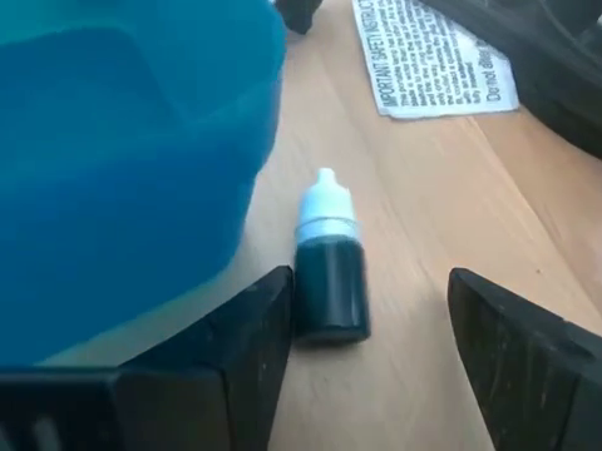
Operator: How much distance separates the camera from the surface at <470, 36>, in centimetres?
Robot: 15.4 cm
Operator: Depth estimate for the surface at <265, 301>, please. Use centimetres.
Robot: 8.2 cm
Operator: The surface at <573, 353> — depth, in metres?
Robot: 0.058 m
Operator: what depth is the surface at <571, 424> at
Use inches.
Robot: 2.3 in
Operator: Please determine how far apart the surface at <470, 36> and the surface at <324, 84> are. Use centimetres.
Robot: 6.2 cm
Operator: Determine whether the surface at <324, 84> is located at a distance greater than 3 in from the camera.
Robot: yes
